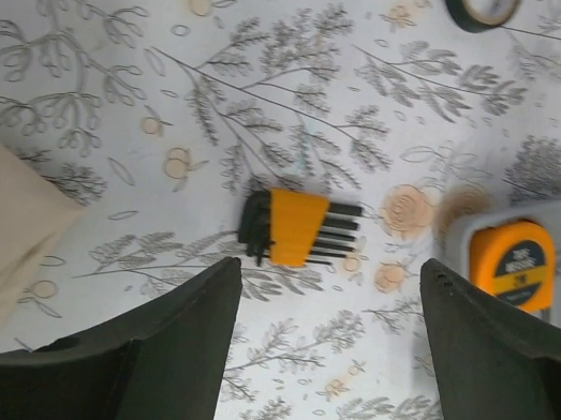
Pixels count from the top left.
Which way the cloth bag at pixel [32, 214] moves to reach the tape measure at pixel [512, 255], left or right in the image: right.
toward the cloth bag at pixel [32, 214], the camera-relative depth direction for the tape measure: closer
